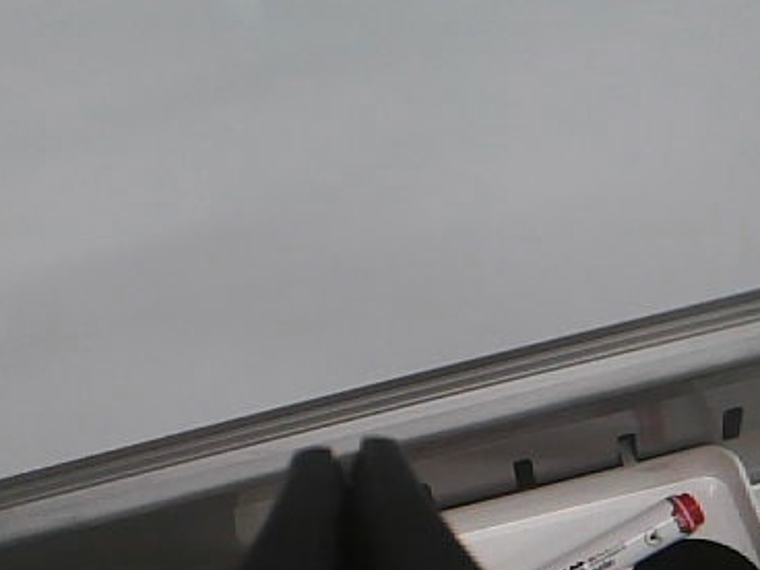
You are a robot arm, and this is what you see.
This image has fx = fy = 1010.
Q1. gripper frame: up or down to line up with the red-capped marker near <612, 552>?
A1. Down

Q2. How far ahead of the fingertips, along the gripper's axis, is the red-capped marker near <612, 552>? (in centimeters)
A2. 23 cm

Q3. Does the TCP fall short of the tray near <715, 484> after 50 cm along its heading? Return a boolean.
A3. False

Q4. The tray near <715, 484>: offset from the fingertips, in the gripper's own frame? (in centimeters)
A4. Right by 15 cm / down by 16 cm / forward by 24 cm

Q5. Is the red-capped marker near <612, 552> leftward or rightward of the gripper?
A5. Right

